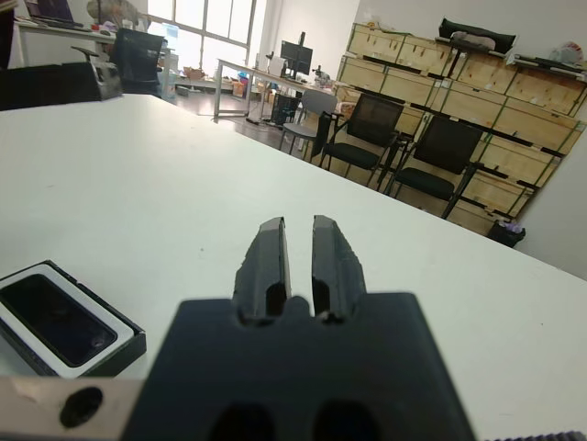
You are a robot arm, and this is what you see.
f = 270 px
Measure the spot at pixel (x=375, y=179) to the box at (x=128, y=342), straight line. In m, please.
around 2.69 m
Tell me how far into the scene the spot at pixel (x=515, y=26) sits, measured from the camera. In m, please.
around 2.08 m
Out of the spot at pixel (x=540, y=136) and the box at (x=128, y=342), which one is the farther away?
the spot at pixel (x=540, y=136)
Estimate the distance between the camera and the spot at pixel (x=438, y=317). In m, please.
around 0.30 m
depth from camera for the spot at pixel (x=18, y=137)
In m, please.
around 0.40 m
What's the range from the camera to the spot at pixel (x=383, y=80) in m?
around 2.70 m
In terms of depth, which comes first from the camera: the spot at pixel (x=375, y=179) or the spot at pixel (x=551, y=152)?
the spot at pixel (x=551, y=152)
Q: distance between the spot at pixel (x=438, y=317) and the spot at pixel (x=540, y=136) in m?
around 2.51 m
